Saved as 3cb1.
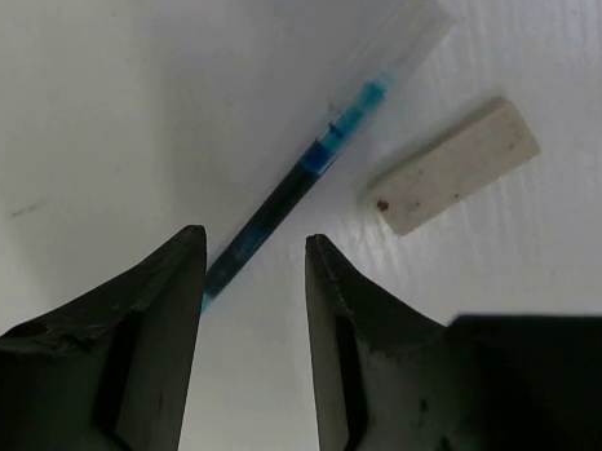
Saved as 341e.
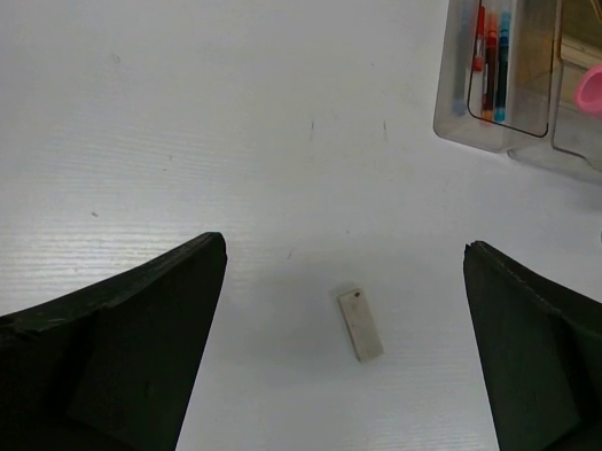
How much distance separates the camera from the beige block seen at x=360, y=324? 35.2 centimetres
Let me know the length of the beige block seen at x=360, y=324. 6.0 centimetres
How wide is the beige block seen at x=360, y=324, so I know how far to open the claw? 2.3 centimetres
